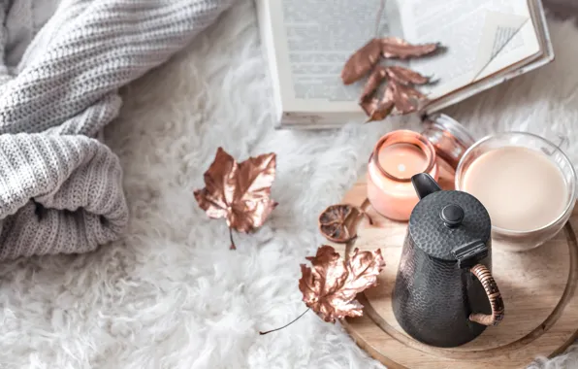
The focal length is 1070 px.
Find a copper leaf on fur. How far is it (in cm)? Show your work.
Pixel: (239, 190)
Edges: (220, 218), (266, 153)
Size in the image = √((266 - 220)² + (218 - 153)²) = 80 px
Actual size ≈ 8.1 cm
Distance from the camera = focal length × actual size / size in the image = 1070 × 8.1 / 80 = 108.3 cm
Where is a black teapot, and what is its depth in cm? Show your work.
Pixel: (446, 268)
Edges: (429, 175), (448, 346)
Size in the image = √((448 - 429)² + (346 - 175)²) = 172 px
Actual size ≈ 14.5 cm
Distance from the camera = focal length × actual size / size in the image = 1070 × 14.5 / 172 = 90.2 cm
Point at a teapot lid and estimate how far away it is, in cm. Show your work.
Pixel: (448, 223)
Edges: (409, 229), (489, 217)
Size in the image = √((489 - 409)² + (229 - 217)²) = 81 px
Actual size ≈ 6.6 cm
Distance from the camera = focal length × actual size / size in the image = 1070 × 6.6 / 81 = 87.2 cm
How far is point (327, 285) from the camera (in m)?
1.03
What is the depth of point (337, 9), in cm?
119.7
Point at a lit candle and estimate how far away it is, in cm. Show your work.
Pixel: (399, 172)
Edges: (384, 216), (412, 131)
Size in the image = √((412 - 384)² + (216 - 131)²) = 89 px
Actual size ≈ 8.7 cm
Distance from the camera = focal length × actual size / size in the image = 1070 × 8.7 / 89 = 104.6 cm
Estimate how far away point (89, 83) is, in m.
1.11
